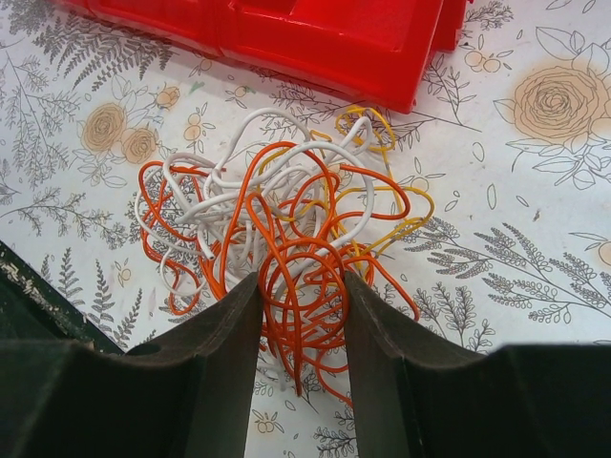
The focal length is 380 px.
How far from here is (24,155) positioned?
297mm

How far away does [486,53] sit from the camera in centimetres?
20.0

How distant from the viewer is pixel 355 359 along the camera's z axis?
10.6 centimetres

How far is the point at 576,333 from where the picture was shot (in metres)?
0.16

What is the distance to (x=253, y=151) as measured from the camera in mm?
231

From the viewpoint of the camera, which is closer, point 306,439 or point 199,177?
point 306,439

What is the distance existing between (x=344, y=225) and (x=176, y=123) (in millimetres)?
141

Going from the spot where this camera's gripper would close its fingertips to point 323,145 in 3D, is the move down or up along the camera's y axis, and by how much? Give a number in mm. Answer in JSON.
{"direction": "up", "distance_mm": 55}

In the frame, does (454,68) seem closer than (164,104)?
Yes

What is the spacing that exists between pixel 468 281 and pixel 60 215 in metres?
0.27

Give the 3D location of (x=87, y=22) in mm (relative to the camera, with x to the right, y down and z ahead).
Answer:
(-183, -176, 310)

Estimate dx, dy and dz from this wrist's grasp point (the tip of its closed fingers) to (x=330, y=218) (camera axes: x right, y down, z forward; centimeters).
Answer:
(1.2, -2.6, 1.8)

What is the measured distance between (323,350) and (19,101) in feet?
1.08

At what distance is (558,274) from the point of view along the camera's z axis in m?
0.17

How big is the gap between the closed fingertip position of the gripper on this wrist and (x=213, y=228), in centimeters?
5.7

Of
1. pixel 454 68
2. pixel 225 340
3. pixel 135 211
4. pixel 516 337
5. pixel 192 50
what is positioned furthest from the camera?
pixel 192 50

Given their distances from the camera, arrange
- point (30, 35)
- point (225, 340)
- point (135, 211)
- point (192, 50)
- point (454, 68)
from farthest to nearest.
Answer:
point (30, 35), point (192, 50), point (135, 211), point (454, 68), point (225, 340)

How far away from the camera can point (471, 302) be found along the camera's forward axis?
0.17 metres

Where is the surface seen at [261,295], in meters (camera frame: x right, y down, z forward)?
(-0.016, 0.022, 0.134)

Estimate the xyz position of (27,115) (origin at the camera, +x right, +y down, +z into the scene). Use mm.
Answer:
(-231, -97, 307)

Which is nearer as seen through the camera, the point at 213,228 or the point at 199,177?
the point at 213,228

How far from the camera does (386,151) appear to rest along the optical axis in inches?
8.07

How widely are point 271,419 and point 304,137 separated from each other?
156 millimetres

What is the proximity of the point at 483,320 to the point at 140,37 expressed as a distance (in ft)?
1.00

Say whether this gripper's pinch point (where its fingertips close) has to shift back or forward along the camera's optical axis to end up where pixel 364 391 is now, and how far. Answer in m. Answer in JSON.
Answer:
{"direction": "back", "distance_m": 0.058}

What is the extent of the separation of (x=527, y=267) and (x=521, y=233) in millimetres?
16

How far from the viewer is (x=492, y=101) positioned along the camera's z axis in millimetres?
193
